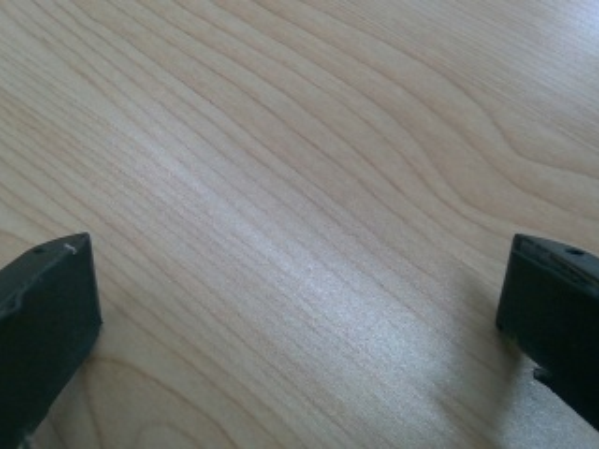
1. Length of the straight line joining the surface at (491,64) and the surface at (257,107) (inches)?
3.1
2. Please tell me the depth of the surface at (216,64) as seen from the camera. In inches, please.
5.2
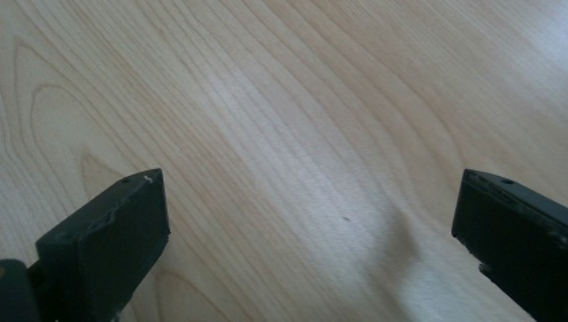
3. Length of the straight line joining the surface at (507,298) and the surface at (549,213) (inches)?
2.6
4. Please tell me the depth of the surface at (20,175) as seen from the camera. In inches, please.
4.5
